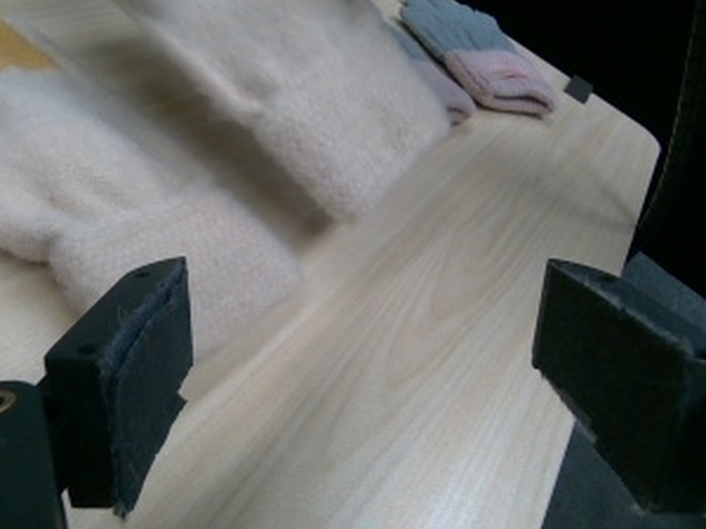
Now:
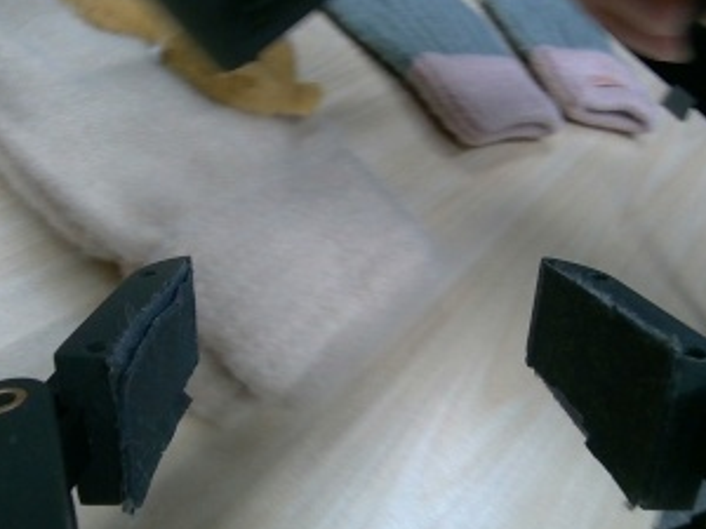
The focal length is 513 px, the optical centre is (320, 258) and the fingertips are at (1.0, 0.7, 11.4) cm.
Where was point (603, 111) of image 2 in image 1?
[511, 97]
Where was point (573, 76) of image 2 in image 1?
[481, 71]
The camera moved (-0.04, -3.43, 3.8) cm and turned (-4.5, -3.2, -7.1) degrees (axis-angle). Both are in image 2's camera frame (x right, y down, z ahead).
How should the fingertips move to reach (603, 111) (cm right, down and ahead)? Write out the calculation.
In image 1: (511, 97)
Lens distortion: small
With the camera's turn undone = (511, 97) rotated by (4.5, 3.2, 7.1) degrees = (572, 75)
Parallax in y = 75 - 111 = -36 px
Pixels from centre = 75 - 258 = -183 px
Depth = (focal length * move down - pixels from centre * move ahead) / parallax = (513 * (-3.43) - (-183) * 3.8) / (-36) = (-1759.59 - (-695.4)) / (-36) = -1064.19 / (-36) = 29.6 cm
Right of the camera ~ 16.5 cm
Down from the camera ~ -8.6 cm
Offset = (right, down, depth) - fingertips = (16.5, -8.6, 29.6) - (1.0, 0.7, 11.4) = (15.5, -9.3, 18.2) cm
Would the fingertips close on that exact spot? no
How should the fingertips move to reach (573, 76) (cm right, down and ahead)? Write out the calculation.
In image 1: (481, 71)
Lens distortion: small
With the camera's turn undone = (481, 71) rotated by (4.5, 3.2, 7.1) degrees = (545, 44)
Parallax in y = 44 - 76 = -32 px
Pixels from centre = 44 - 258 = -214 px
Depth = (focal length * move down - pixels from centre * move ahead) / parallax = (513 * (-3.43) - (-214) * 3.8) / (-32) = (-1759.59 - (-813.2)) / (-32) = -946.39 / (-32) = 29.6 cm
Right of the camera ~ 14.7 cm
Down from the camera ~ -10.7 cm
Offset = (right, down, depth) - fingertips = (14.7, -10.7, 29.6) - (1.0, 0.7, 11.4) = (13.7, -11.4, 18.2) cm
Would the fingertips close on that exact spot? no
